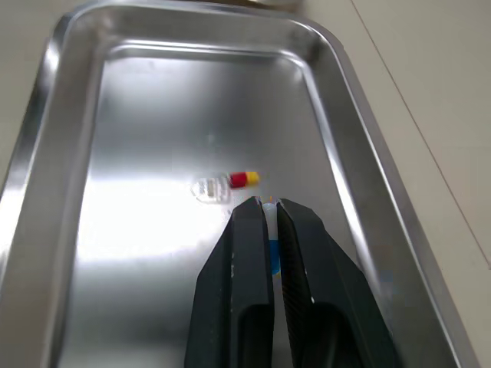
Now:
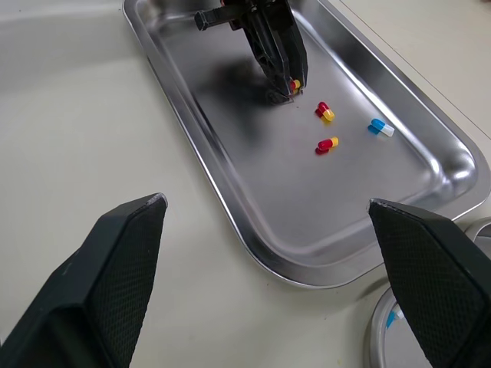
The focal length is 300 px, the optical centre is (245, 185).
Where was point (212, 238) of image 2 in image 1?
out of view
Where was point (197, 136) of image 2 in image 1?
out of view
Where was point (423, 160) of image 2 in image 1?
out of view
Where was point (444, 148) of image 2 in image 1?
out of view
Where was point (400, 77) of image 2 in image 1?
[408, 219]
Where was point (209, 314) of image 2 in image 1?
out of view
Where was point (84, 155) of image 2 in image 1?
out of view
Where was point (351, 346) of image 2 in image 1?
out of view
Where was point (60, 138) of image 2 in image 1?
out of view
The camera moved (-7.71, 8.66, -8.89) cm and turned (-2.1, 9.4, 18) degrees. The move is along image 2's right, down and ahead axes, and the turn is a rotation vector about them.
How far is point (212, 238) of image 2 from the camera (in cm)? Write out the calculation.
Same point in image 1: out of view, so can't triangulate
Depth ≈ 18.6 cm
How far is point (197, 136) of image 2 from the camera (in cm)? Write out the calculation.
Same point in image 1: out of view, so can't triangulate
Depth ≈ 19.4 cm
